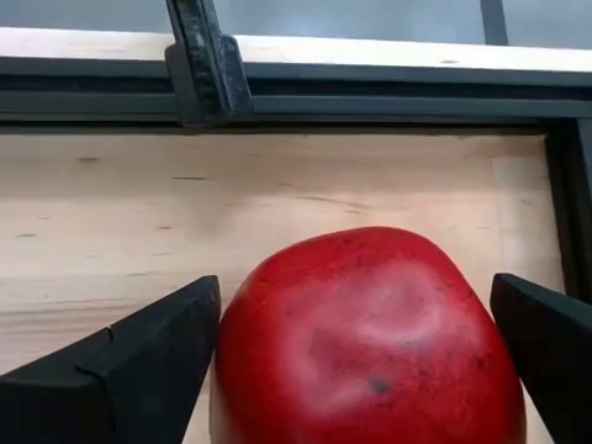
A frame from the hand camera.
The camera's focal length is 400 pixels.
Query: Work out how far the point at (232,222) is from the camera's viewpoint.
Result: 157 mm
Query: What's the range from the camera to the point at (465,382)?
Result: 74 mm
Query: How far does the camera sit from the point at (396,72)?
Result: 147 mm
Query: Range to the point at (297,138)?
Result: 163 mm
